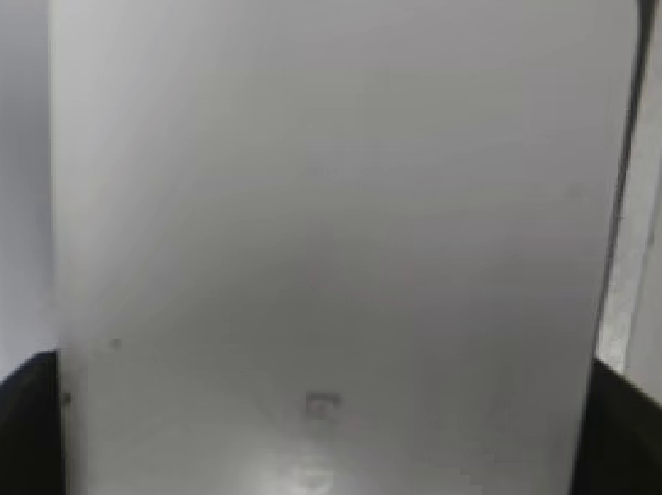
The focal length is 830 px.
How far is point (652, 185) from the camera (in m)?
0.13
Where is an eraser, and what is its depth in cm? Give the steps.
Pixel: (331, 277)
Endpoints: (55, 257), (606, 257)
Size in the image = 606 - 55 = 551 px
Physical size ≈ 6.3 cm
Depth = focal length × physical size / size in the image = 830 × 6.3 / 551 = 9.5 cm
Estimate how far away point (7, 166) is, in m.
0.13
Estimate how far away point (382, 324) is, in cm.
9.6
